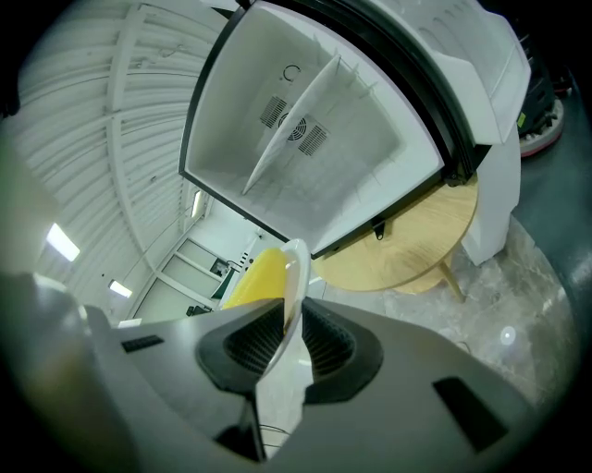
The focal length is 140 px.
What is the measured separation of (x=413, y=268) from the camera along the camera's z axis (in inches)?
7.57

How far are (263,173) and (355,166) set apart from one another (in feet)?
0.958

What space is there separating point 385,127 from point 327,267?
425mm

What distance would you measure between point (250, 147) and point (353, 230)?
0.409 meters

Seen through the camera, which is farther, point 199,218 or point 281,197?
point 199,218

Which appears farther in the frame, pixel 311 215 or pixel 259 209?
pixel 311 215

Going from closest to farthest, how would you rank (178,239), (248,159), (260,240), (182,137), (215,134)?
(182,137)
(215,134)
(248,159)
(260,240)
(178,239)

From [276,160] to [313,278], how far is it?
1389 mm

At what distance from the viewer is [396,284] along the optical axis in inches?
8.13

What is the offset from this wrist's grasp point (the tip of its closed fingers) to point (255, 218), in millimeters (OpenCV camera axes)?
(-93, -92, 239)

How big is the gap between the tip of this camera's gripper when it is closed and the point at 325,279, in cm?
29.1

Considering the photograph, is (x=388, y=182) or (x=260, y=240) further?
(x=260, y=240)

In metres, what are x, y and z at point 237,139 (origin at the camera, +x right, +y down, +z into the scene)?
(-0.189, -0.310, 0.386)

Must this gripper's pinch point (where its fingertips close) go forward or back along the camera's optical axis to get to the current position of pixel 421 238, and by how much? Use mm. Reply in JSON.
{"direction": "forward", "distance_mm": 98}

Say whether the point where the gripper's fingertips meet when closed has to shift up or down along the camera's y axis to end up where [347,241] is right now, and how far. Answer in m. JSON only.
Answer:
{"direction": "up", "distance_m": 0.033}

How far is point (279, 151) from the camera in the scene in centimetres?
38.9

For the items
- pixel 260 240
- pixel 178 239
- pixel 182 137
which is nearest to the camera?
pixel 182 137

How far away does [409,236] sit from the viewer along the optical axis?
0.229m

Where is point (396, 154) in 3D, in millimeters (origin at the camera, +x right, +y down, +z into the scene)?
(258, -202, 283)

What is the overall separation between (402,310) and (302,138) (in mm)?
1009

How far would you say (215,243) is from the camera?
4.668 m

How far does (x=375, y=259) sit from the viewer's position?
0.903 ft

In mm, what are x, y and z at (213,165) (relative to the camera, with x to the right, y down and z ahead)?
(-222, -184, 325)

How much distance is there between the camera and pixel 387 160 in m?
0.308

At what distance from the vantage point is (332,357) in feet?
0.220

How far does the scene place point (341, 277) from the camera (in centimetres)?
32.8

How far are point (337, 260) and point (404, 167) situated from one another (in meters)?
0.285
